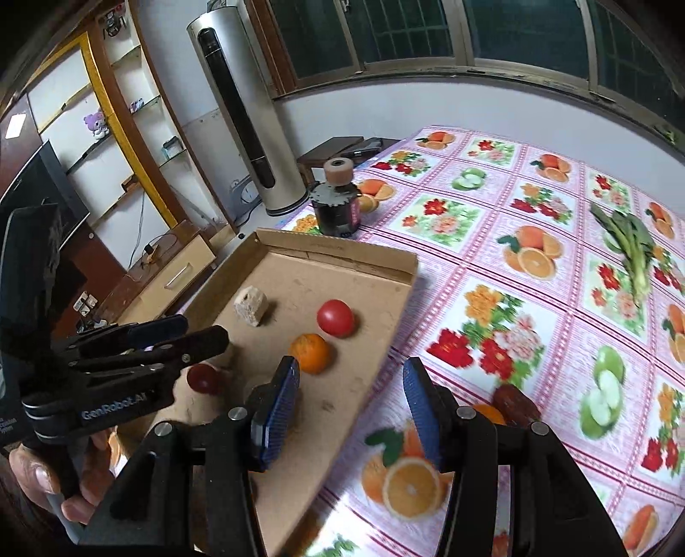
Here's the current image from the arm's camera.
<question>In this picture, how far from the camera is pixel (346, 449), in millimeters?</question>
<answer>172 millimeters</answer>
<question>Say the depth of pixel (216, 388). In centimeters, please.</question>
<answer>21.0 centimeters</answer>
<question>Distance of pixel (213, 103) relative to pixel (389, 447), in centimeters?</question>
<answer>227.3 centimeters</answer>
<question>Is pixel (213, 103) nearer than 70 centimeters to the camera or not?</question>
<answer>No</answer>
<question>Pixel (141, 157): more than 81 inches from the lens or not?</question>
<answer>No</answer>
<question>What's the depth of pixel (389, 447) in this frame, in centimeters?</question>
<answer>16.6 centimeters</answer>
